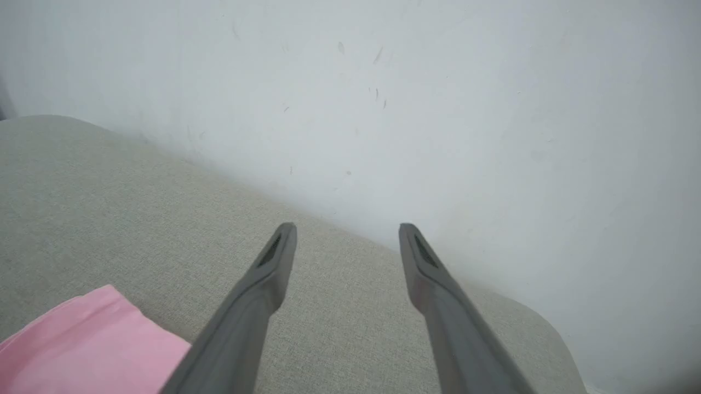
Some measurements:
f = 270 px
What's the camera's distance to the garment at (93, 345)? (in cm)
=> The camera is 21.0 cm from the garment at (93, 345).
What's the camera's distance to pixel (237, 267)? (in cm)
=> The camera is 32.2 cm from pixel (237, 267).
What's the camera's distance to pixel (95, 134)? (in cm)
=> The camera is 47.1 cm from pixel (95, 134).
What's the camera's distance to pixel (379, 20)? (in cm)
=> The camera is 38.2 cm from pixel (379, 20).
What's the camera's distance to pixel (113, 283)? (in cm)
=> The camera is 26.5 cm from pixel (113, 283).
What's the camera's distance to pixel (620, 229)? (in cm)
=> The camera is 42.5 cm from pixel (620, 229).
